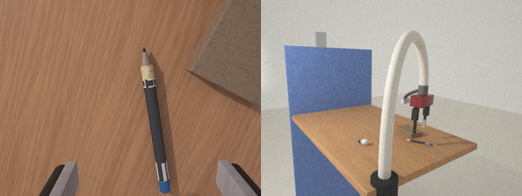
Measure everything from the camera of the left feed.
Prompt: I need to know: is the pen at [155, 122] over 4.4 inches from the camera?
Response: Yes

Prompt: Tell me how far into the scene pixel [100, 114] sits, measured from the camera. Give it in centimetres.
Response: The depth is 19.1 centimetres.

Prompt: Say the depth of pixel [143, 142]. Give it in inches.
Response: 7.7 inches, roughly.

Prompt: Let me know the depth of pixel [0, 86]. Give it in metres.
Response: It's roughly 0.188 metres from the lens.

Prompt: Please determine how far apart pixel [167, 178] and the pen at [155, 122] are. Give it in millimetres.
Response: Straight line: 56 millimetres.

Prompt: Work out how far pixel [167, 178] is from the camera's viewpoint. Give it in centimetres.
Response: The camera is 19.3 centimetres from pixel [167, 178].

